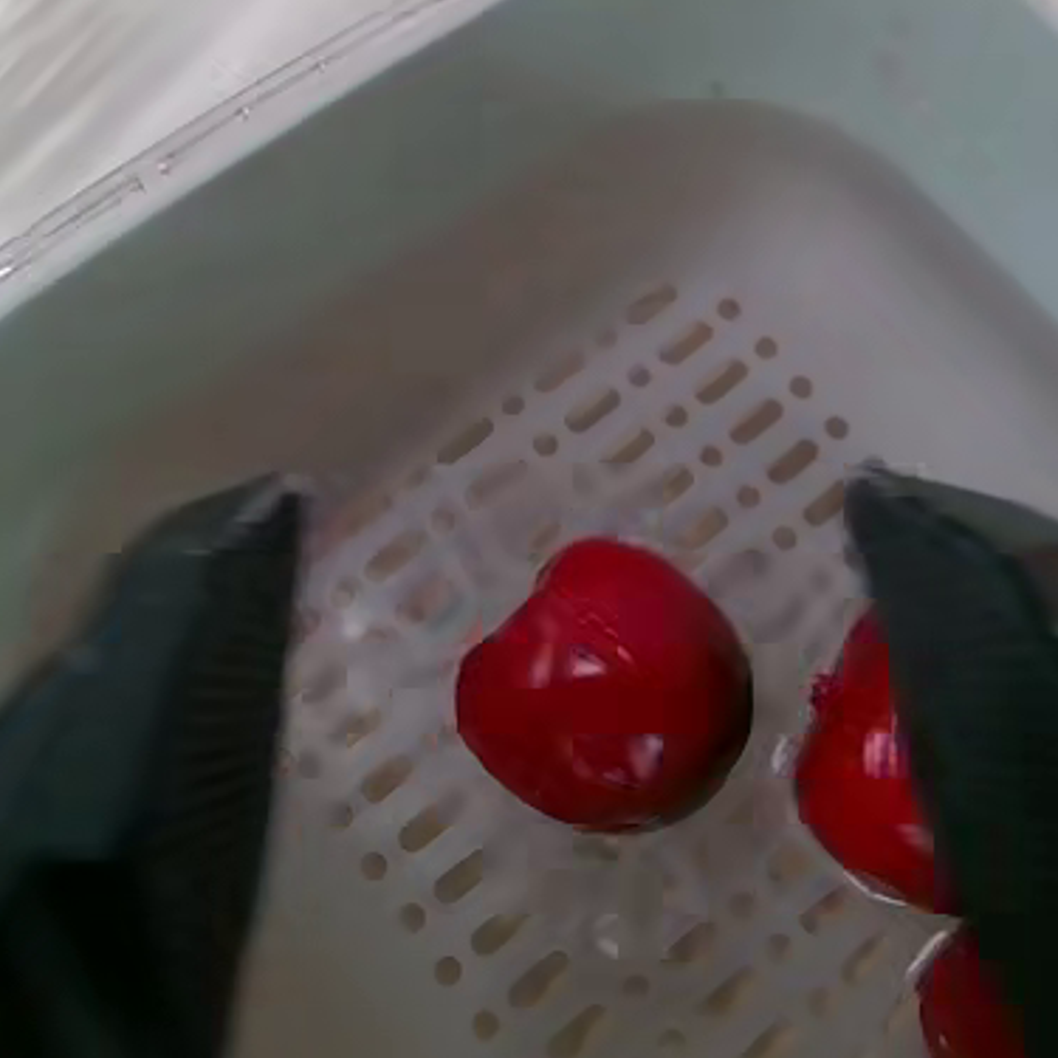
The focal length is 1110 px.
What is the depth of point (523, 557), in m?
0.158
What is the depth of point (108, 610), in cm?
7.6
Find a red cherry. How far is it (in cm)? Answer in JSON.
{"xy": [605, 701], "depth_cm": 12.2}
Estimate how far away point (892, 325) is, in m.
0.156
